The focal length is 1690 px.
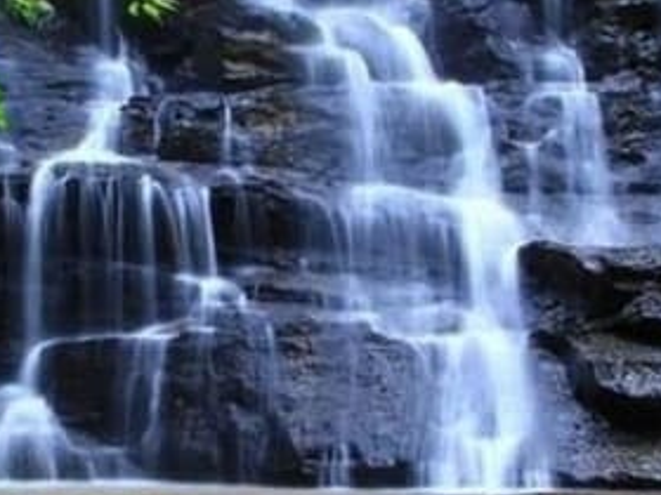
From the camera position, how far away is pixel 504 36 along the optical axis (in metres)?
12.7

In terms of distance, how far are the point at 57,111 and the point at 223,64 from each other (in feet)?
4.38

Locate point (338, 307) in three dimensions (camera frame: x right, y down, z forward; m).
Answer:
(0.05, 0.33, 9.29)

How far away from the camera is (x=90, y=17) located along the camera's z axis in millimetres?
12628

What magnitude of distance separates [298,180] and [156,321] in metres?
1.41

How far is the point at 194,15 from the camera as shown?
12.6 metres

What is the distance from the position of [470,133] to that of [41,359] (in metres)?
3.48

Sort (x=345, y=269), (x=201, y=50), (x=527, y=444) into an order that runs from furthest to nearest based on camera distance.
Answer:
(x=201, y=50) > (x=345, y=269) > (x=527, y=444)

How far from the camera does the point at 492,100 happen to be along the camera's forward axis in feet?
37.7

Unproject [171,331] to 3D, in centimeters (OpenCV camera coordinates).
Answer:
(-83, 44, 902)

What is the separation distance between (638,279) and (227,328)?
84.9 inches

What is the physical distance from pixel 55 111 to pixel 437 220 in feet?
9.71

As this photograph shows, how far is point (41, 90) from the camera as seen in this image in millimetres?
11721

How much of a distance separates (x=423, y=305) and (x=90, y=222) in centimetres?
190

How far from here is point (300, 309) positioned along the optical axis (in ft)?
29.9

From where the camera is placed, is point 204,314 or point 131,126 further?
point 131,126

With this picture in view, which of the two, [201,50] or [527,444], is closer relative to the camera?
[527,444]

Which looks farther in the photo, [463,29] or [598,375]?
[463,29]

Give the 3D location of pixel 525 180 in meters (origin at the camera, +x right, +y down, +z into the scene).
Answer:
(1.26, -0.44, 10.89)

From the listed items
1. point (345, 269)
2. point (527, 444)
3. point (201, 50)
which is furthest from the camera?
point (201, 50)

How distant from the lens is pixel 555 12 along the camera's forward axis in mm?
12784

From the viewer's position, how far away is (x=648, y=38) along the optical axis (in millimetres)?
12378

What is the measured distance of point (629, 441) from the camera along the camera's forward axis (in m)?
8.03
